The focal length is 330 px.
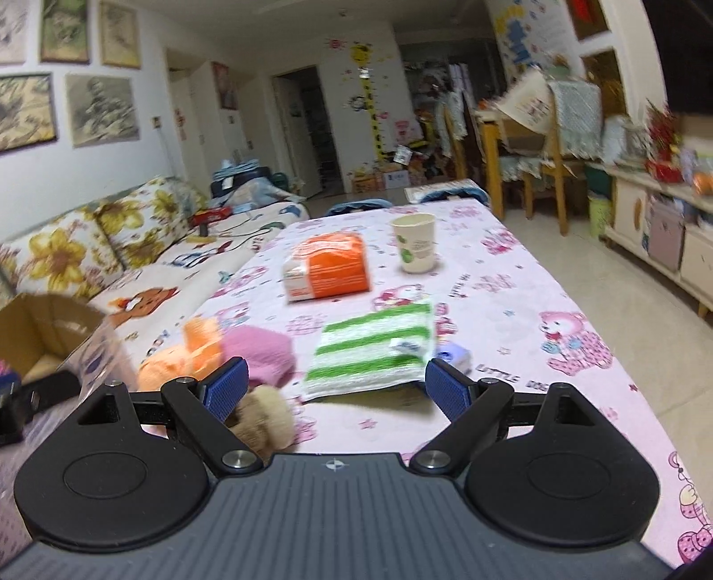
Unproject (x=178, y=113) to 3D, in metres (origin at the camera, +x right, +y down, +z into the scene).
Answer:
(-1.382, -1.456, 2.361)

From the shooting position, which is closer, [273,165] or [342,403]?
[342,403]

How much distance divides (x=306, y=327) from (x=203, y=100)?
2.988 m

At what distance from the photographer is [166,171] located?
185.0 cm

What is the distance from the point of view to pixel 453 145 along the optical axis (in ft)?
7.507

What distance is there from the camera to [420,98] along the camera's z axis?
4051 mm

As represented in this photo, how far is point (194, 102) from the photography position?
8.337 feet

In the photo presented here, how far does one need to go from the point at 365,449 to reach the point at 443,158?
4.021m

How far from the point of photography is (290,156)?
4077mm

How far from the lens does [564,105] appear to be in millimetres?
1179

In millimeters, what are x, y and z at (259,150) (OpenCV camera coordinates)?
(-974, -1619, 3808)

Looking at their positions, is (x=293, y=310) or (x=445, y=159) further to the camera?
(x=445, y=159)

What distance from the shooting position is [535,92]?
1268mm

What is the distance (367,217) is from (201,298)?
1.587 ft

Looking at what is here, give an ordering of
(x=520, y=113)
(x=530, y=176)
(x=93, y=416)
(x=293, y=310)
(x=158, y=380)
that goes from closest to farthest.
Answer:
(x=93, y=416) < (x=158, y=380) < (x=293, y=310) < (x=520, y=113) < (x=530, y=176)

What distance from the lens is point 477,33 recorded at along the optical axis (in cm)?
331.0

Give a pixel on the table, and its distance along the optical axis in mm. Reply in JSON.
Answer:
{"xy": [512, 277], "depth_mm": 399}

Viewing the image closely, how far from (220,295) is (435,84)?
4679mm
